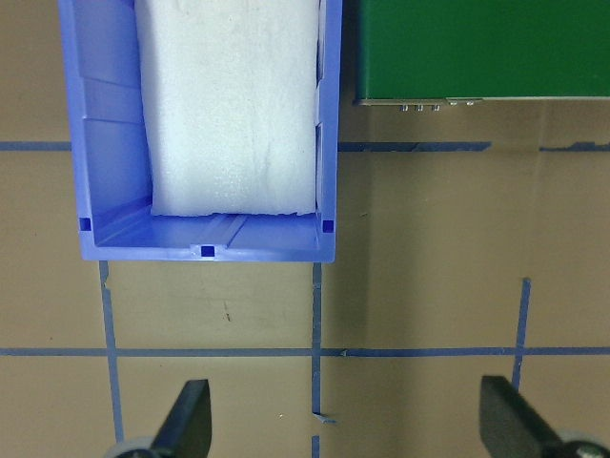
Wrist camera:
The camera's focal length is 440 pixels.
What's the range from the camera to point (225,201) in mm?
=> 449 mm
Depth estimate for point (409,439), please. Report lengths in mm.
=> 547 mm
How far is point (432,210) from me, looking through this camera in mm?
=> 487 mm
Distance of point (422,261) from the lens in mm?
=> 499 mm
